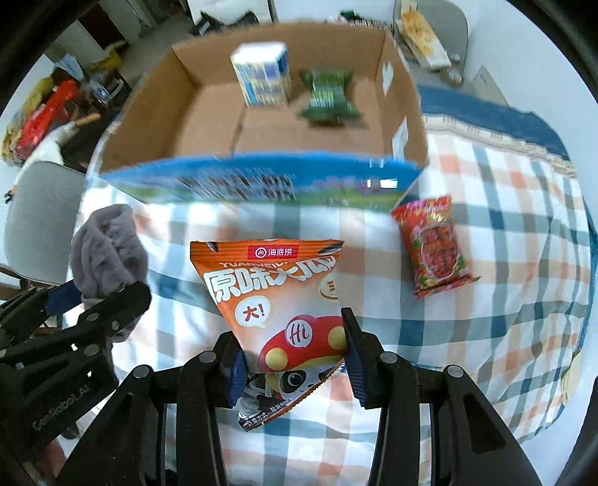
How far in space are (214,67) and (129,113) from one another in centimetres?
17.3

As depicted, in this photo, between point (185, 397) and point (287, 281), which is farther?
point (287, 281)

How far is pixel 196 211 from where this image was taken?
25.9cm

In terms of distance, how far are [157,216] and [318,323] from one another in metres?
0.268

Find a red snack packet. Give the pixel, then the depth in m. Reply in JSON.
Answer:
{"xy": [434, 247], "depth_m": 0.223}

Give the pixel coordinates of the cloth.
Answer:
(107, 251)

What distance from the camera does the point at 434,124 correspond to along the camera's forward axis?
0.847 ft

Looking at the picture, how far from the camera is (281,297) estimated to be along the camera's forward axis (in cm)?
9.9

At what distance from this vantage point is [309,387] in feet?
0.303

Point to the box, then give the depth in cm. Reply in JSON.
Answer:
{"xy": [150, 108], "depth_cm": 27.3}

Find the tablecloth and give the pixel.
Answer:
(505, 224)

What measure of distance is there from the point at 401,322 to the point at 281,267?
0.582 ft

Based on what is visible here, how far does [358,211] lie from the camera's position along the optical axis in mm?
244

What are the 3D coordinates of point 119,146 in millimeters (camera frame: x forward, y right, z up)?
(237, -262, 157)

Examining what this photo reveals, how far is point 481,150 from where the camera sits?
0.780 feet

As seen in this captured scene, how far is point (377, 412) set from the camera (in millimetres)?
203

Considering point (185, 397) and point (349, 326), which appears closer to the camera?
point (185, 397)

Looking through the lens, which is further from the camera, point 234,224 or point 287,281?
point 234,224

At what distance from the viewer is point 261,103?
28.6 centimetres

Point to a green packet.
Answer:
(329,99)

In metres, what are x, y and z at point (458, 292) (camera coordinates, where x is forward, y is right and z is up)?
(0.218, 0.188, -0.046)

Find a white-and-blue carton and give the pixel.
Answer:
(264, 73)

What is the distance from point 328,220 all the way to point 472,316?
0.213 m
